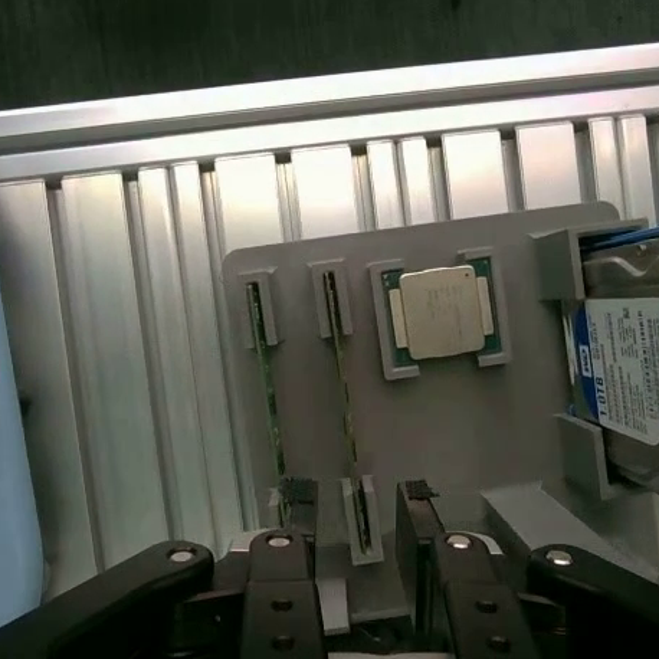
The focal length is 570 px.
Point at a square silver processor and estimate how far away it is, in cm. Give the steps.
Location: (442, 310)
Edge pixels: (437, 270), (448, 355)
Apparent size = √((448 - 437)² + (355 - 270)²) = 86 px
Physical size ≈ 4.2 cm
Depth = focal length × physical size / apparent size = 570 × 4.2 / 86 = 27.8 cm
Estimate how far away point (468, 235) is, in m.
0.293
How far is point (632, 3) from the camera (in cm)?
118.7
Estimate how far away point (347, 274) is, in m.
0.289
